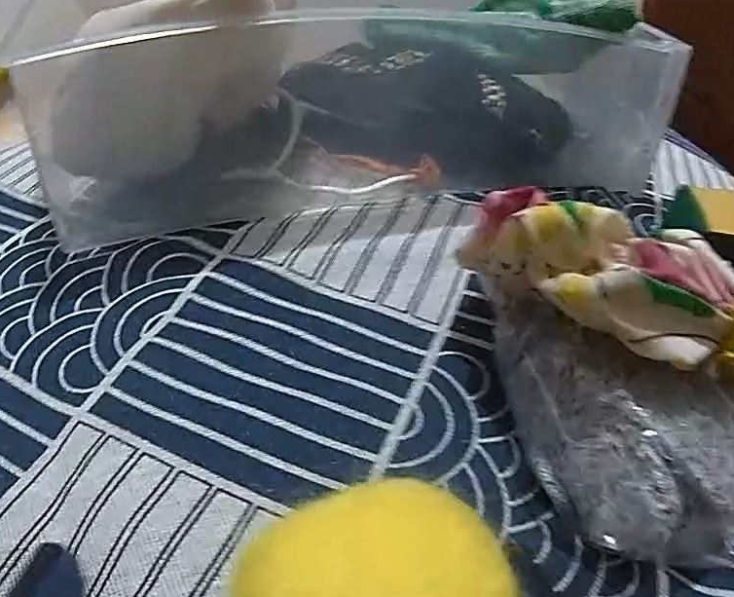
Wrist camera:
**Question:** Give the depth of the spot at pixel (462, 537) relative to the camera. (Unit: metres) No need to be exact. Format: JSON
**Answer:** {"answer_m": 0.09}

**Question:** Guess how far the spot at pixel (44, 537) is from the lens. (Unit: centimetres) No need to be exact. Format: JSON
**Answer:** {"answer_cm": 10}

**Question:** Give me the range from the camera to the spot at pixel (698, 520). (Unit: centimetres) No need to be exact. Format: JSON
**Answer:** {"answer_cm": 10}

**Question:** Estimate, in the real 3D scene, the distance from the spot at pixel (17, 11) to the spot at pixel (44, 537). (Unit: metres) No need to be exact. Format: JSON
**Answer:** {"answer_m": 1.49}

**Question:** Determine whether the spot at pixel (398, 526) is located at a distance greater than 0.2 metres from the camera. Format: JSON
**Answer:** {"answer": false}

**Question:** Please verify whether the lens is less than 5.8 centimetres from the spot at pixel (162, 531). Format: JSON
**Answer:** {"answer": false}

